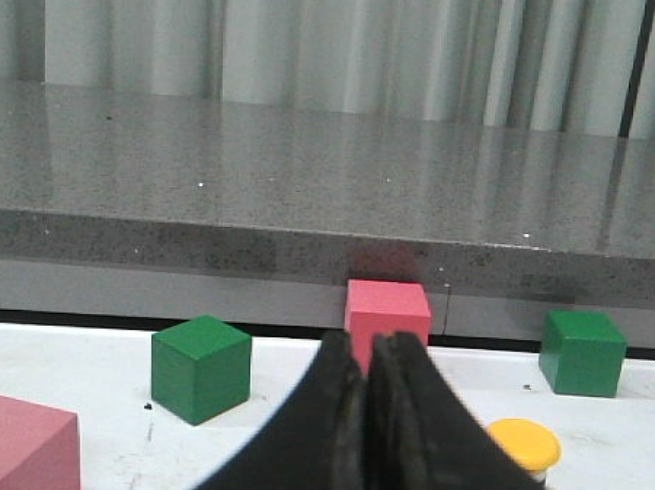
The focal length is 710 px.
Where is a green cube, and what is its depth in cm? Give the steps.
Location: (200, 358)
Edges: (201, 317), (201, 422)
Size in pixels = 422 - 317 = 105 px
True size ~ 7.1 cm
Distance from the camera = focal length * true size / size in pixels = 710 * 7.1 / 105 = 48.0 cm
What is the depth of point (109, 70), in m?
1.163
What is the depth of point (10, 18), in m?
1.122
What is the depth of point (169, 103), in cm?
108.5
